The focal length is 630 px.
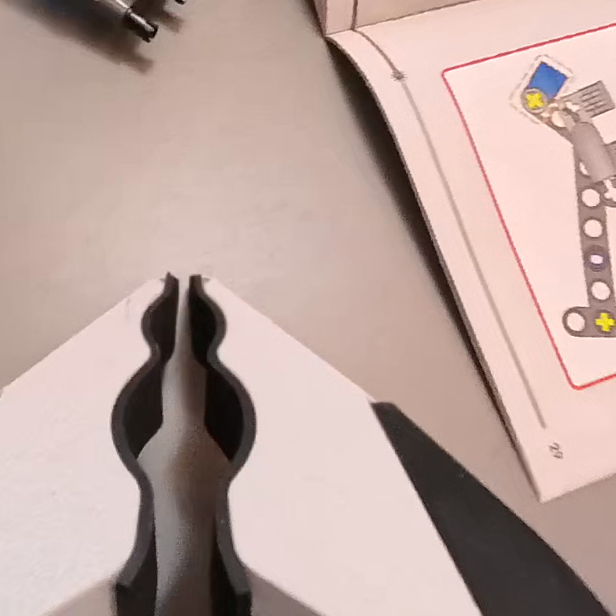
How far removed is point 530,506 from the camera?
160 mm

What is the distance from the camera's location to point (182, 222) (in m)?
0.159

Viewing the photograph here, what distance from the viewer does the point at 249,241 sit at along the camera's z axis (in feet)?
0.533

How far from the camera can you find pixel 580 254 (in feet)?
0.586
